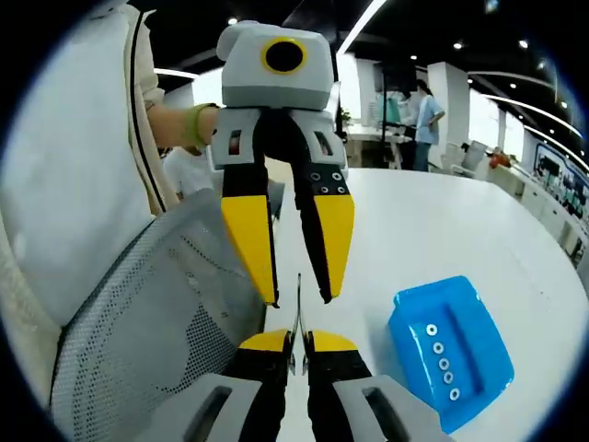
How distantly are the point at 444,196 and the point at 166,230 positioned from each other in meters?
0.694

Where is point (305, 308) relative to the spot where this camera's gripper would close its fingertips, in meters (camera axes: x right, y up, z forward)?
(0.006, -0.033, 0.113)

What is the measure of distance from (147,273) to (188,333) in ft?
0.244

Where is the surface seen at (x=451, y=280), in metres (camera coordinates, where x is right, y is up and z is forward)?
(0.194, -0.057, 0.183)

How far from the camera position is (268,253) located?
0.083 meters

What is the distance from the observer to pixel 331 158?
0.345 feet

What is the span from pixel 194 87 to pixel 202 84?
21.8cm

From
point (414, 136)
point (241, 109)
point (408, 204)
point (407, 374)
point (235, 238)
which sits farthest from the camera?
point (414, 136)

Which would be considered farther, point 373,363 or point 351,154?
point 351,154

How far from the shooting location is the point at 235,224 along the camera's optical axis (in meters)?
0.084

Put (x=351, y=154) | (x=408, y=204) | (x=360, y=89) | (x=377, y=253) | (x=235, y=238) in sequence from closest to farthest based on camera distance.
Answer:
1. (x=235, y=238)
2. (x=377, y=253)
3. (x=408, y=204)
4. (x=351, y=154)
5. (x=360, y=89)

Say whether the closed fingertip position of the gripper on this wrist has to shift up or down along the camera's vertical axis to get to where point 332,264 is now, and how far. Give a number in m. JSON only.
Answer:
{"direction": "up", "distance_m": 0.048}

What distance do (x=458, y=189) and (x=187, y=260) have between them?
0.837 metres

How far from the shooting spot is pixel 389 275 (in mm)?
268

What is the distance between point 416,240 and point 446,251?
0.069 meters

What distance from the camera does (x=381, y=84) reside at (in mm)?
1269

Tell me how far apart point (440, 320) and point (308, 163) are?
0.832ft

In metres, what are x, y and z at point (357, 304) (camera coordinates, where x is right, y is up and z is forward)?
(0.079, -0.091, 0.235)

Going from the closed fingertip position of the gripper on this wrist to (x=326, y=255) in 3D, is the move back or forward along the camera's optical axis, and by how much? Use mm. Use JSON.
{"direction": "back", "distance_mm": 39}

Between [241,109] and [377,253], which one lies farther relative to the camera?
[377,253]

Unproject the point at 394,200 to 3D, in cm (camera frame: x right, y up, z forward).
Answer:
(25.8, 9.1, 46.5)

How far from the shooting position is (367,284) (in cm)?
26.0

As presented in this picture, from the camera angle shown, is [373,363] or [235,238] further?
[373,363]

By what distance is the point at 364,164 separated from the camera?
2.421m

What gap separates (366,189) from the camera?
1.719ft

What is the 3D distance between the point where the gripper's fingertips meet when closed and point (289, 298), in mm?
129

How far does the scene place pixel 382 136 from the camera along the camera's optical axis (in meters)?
1.485
